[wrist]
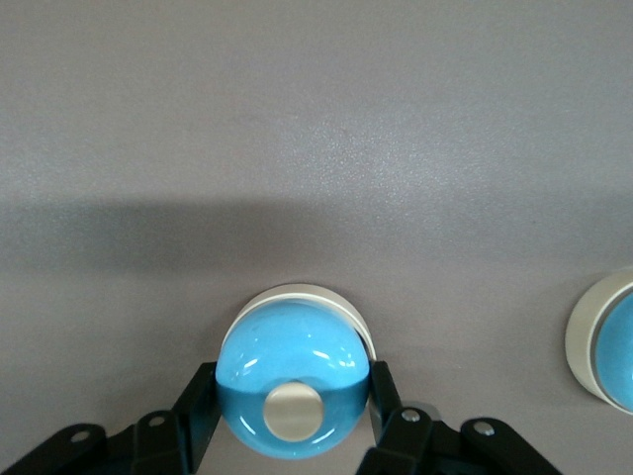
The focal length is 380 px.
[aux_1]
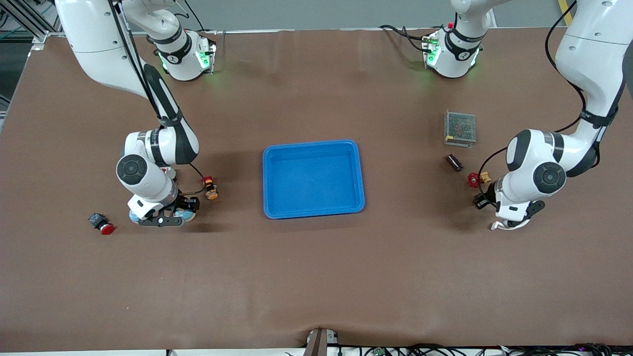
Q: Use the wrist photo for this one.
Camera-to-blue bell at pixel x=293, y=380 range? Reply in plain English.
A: 12.6 cm.
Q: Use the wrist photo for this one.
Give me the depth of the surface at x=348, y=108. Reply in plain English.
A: It's 15.8 cm away.
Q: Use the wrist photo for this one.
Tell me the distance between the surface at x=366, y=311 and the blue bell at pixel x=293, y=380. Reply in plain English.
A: Around 5.2 cm.
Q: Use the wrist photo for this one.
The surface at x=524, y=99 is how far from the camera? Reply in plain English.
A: That's 16.1 cm.
